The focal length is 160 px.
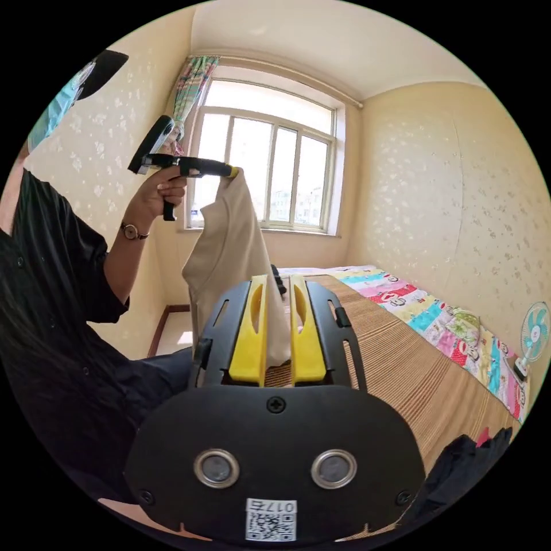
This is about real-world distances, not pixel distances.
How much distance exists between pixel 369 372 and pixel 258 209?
1775 mm

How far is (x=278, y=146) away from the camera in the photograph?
1481 millimetres

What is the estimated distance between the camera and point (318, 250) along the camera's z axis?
192.0 cm

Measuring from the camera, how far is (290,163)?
5.287 feet

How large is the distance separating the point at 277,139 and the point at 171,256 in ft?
5.799

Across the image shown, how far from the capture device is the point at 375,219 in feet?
5.381

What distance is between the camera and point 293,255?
71.88 inches

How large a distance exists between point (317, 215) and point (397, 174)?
3.784 feet

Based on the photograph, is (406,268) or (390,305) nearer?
(390,305)

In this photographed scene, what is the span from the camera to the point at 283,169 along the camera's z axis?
1.617 metres

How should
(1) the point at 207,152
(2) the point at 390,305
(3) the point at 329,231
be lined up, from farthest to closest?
(3) the point at 329,231 > (1) the point at 207,152 > (2) the point at 390,305

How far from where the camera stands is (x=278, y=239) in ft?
5.561

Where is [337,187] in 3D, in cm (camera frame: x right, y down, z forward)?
(81.3, -119.4, 176.7)

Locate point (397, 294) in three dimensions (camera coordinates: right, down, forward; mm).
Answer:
(991, 110, 1066)

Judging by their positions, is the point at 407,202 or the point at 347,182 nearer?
the point at 407,202

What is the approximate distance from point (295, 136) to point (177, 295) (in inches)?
92.59

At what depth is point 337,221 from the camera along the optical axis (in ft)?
6.122
